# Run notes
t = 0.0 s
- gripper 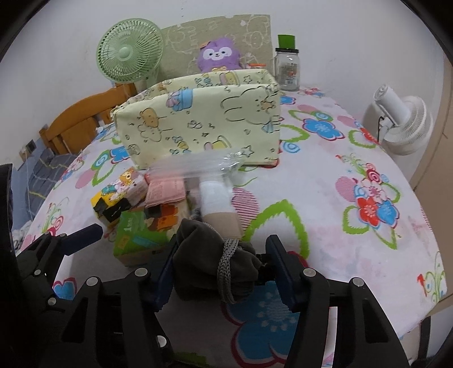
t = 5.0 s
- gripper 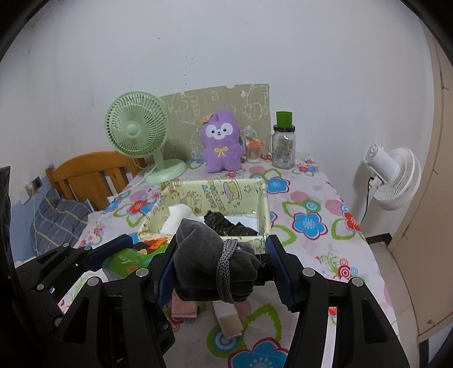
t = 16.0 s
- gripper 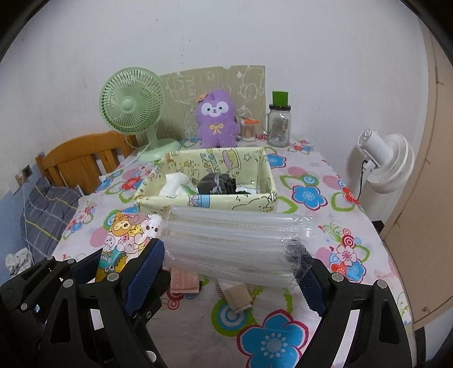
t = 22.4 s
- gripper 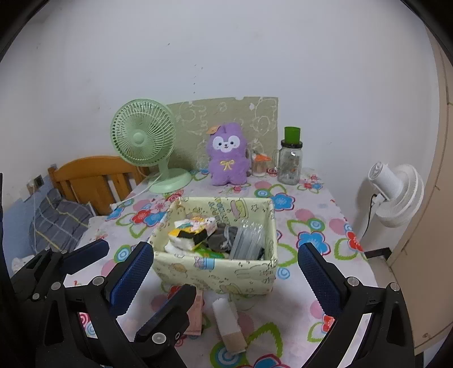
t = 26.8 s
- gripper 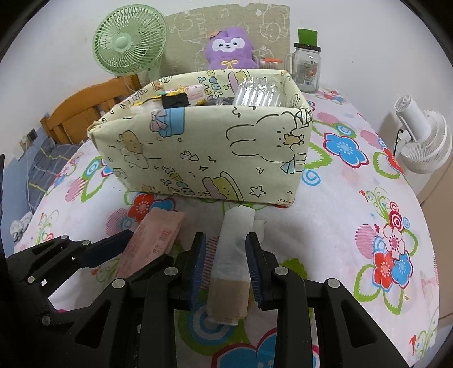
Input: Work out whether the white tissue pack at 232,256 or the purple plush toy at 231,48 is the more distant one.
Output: Probably the purple plush toy.
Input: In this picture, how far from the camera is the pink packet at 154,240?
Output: About 13.4 cm from the camera.
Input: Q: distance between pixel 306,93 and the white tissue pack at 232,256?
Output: I get 44.9 cm.
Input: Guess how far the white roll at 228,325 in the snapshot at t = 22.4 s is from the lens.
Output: The camera is 20.2 cm from the white roll at 228,325 in the snapshot at t = 22.4 s.
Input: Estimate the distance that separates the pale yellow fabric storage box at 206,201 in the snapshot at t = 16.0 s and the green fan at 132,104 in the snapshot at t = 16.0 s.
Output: I get 39.4 cm.
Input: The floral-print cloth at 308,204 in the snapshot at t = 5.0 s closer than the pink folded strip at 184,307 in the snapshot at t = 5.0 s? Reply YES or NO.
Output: NO.
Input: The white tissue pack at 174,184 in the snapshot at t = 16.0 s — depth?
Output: The camera is 29.2 cm from the white tissue pack at 174,184 in the snapshot at t = 16.0 s.
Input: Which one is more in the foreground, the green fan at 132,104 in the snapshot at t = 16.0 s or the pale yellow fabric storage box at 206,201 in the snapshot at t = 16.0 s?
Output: Going with the pale yellow fabric storage box.
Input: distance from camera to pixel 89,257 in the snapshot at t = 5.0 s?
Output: 10.4 cm, roughly.
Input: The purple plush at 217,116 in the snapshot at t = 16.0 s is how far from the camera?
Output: About 52.7 cm.
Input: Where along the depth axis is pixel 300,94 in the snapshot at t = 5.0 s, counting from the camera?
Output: About 52.8 cm from the camera.
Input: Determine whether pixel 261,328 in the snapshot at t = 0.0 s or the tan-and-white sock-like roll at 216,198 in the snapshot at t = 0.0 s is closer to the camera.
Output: It looks like pixel 261,328 in the snapshot at t = 0.0 s is nearer.
